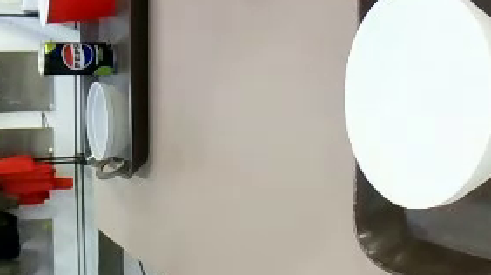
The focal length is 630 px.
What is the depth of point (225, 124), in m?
0.63
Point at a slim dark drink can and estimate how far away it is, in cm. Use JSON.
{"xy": [58, 60], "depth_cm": 92.5}
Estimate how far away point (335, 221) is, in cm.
46.2
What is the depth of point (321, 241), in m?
0.48
